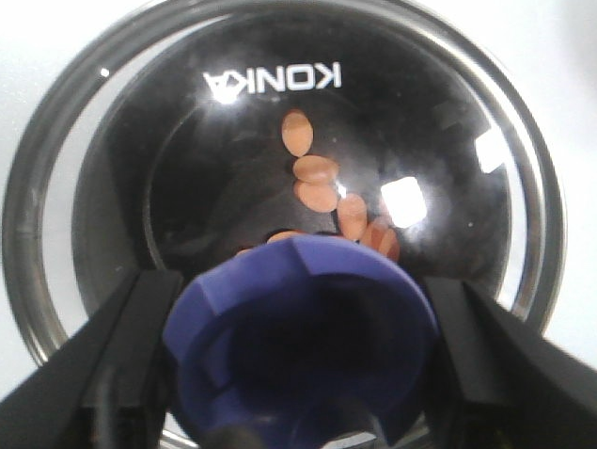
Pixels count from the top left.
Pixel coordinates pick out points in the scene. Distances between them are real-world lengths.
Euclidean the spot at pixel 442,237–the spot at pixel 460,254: 15 mm
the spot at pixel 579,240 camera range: 295 mm
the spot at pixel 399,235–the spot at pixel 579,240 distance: 124 mm
